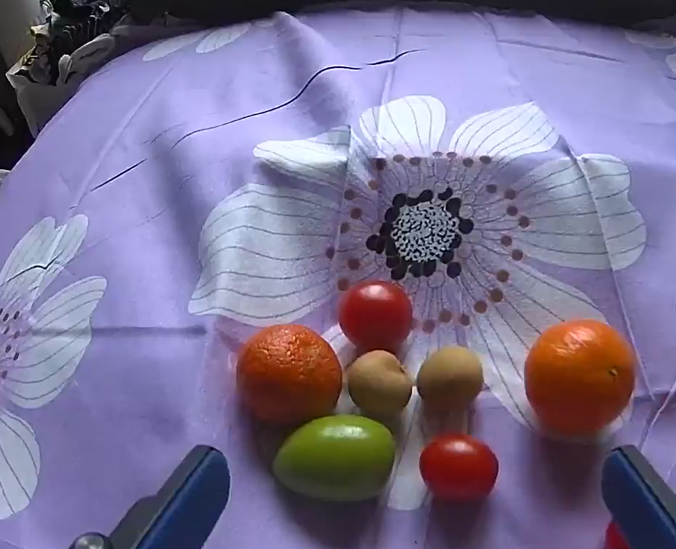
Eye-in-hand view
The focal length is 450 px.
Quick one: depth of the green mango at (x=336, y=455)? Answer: 5.7 in, roughly.
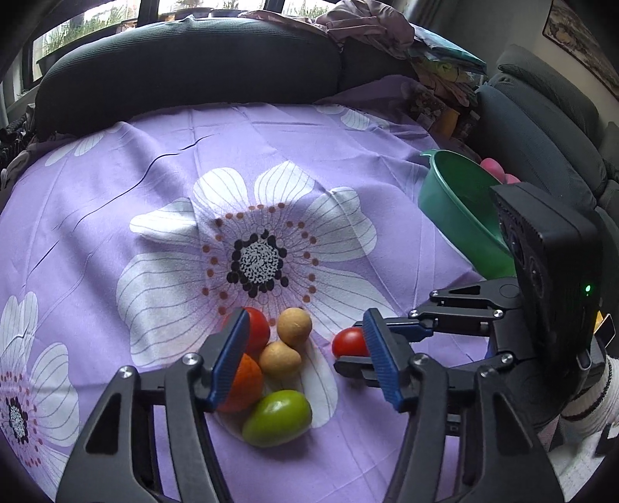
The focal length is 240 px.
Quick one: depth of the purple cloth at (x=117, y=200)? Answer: 7.4 in, roughly.
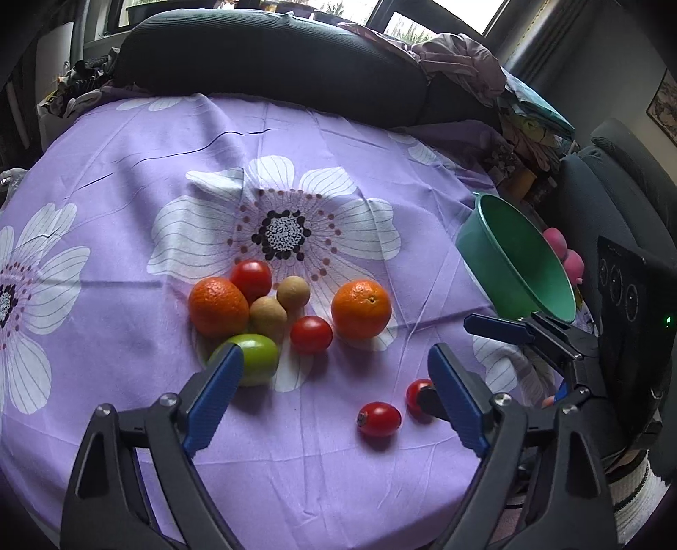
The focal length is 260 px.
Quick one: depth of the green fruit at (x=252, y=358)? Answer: 5.5 in, roughly.
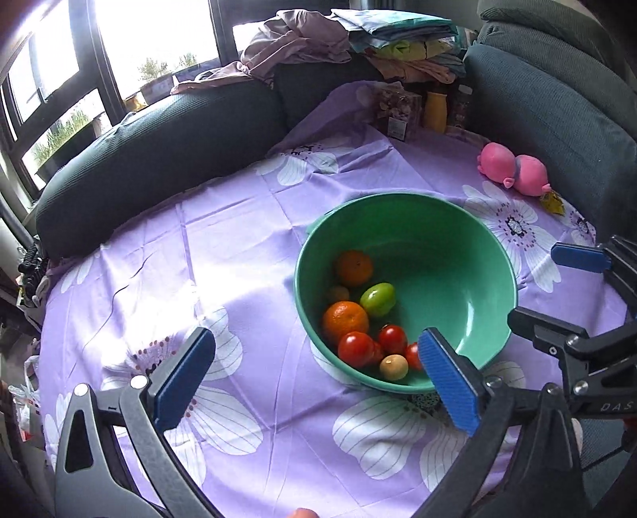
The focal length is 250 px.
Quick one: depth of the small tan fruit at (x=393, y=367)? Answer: 7.8 in, roughly.
